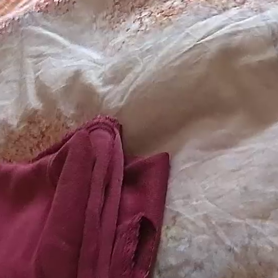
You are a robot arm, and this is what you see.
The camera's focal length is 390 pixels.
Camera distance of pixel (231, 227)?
Somewhere near 21.4 cm.
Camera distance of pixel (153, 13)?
Somewhere near 39.0 cm.
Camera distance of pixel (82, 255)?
Somewhere near 20.6 cm.
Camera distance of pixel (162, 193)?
Somewhere near 24.2 cm.
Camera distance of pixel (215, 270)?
Somewhere near 20.1 cm.
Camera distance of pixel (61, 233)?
Somewhere near 21.7 cm.
